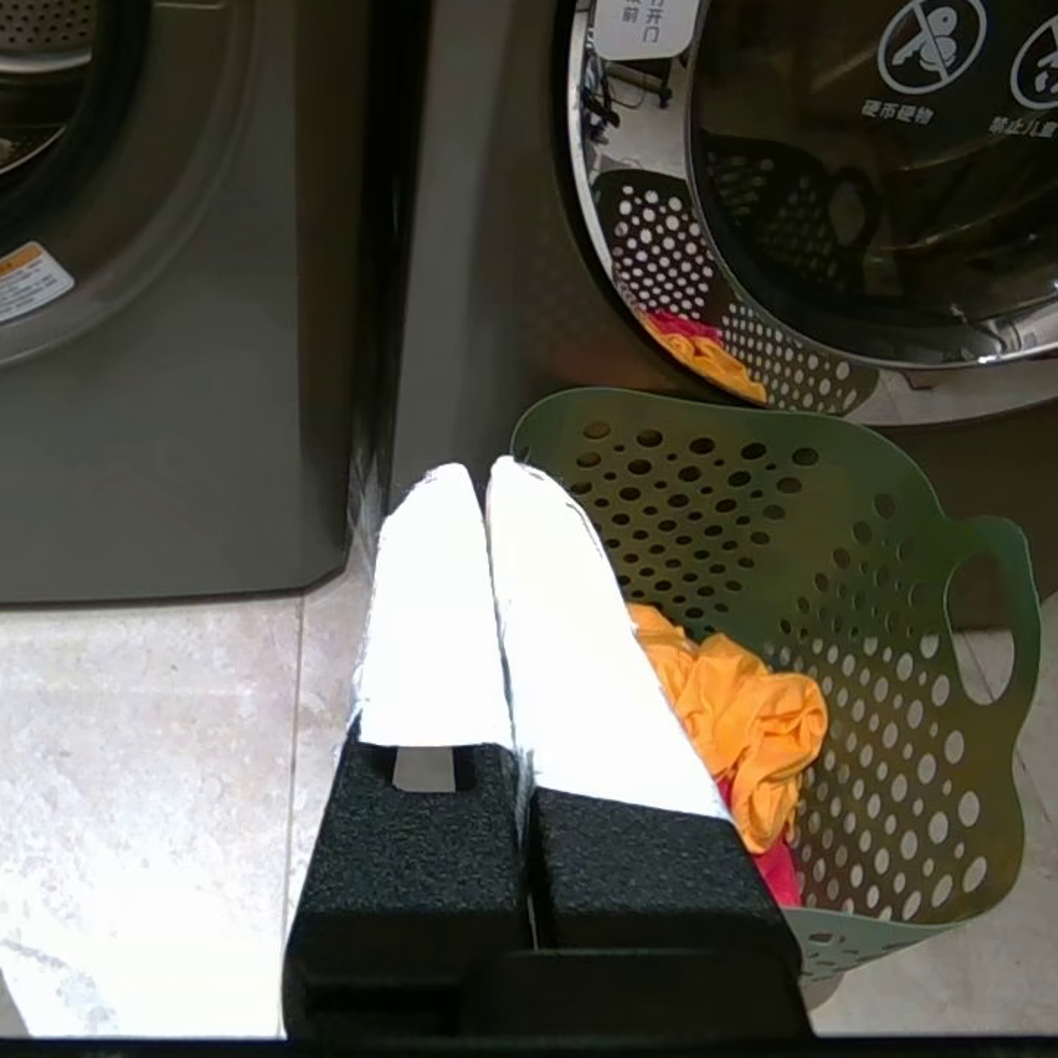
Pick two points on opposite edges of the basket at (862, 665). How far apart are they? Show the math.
Physical span ≈ 35.3 cm
Edge pixels: (721, 407), (994, 905)
Span in the image = √((994 - 721)² + (905 - 407)²) = 568 px
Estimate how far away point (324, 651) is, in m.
0.883
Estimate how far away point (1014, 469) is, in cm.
74.5
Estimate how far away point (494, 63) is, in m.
0.518
